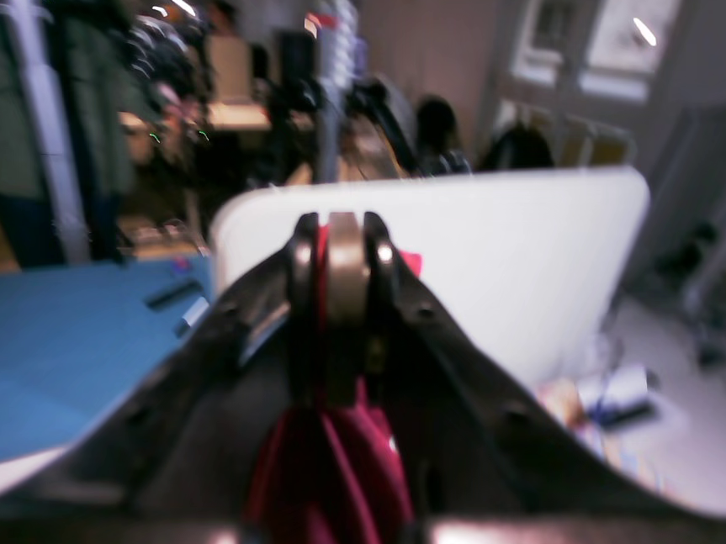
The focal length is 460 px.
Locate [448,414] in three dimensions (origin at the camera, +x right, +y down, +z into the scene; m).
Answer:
(0.013, 0.022, 0.071)

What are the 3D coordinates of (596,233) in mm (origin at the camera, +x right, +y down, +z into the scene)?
(405, -67, 813)

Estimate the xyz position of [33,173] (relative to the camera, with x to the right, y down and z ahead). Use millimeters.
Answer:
(-860, -256, 1142)

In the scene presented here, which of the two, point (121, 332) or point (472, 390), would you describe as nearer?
point (472, 390)

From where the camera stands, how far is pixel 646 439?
0.89m

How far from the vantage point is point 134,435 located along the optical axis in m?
0.06

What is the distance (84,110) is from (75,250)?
39.2 centimetres

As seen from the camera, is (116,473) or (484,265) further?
(484,265)

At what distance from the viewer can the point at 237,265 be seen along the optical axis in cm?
52.7

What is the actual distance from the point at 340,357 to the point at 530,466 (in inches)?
2.02

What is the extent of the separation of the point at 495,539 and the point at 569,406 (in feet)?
3.34

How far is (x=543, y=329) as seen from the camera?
89.1 centimetres

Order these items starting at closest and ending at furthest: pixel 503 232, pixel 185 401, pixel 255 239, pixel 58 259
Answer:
1. pixel 185 401
2. pixel 255 239
3. pixel 503 232
4. pixel 58 259

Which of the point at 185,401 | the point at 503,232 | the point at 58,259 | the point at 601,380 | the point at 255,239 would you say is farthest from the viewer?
the point at 58,259

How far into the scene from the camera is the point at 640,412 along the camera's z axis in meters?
0.95

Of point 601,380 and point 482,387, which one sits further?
point 601,380

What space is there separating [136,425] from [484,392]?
0.158 feet

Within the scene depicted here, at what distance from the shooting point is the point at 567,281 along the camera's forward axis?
2.775ft

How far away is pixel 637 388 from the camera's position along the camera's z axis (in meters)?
1.00

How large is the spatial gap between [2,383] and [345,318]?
3.524ft

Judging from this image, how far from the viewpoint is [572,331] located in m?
0.94

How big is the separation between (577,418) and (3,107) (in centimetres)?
146.6

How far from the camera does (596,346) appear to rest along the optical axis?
1.14m
